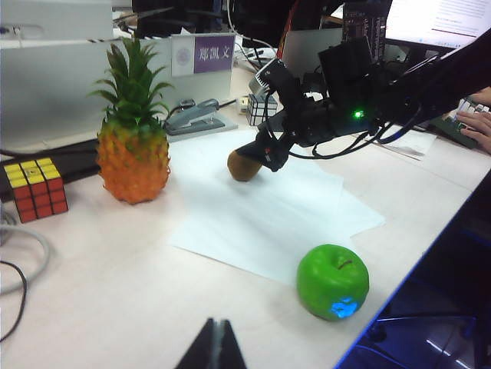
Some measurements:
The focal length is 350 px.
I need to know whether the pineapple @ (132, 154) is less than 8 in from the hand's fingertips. no
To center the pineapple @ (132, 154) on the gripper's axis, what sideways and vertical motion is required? left: 6.1 in; down: 4.4 in
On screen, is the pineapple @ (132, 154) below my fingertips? no
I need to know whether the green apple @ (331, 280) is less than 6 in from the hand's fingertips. no
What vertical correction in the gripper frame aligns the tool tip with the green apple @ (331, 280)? down: 7.2 in
